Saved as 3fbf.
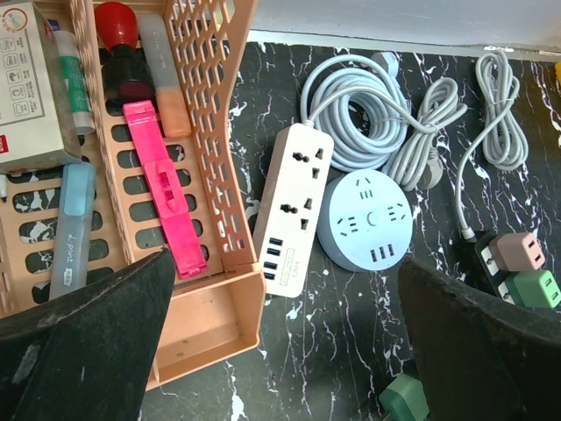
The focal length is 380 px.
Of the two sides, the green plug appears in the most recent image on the right.
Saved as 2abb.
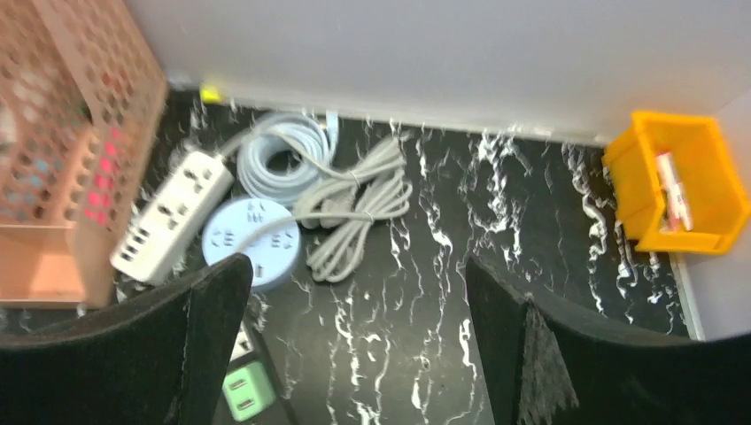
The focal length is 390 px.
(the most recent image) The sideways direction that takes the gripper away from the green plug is right.
